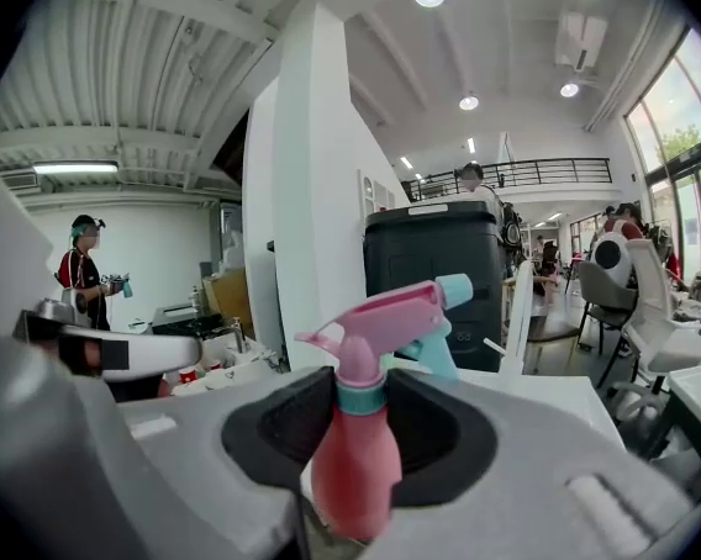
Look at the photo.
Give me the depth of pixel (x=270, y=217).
52.9 inches
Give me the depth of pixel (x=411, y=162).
227.8 inches
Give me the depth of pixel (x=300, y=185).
20.0 inches
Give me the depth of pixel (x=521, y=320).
7.8 inches
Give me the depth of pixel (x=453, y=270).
24.0 inches
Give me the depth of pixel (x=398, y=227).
26.1 inches
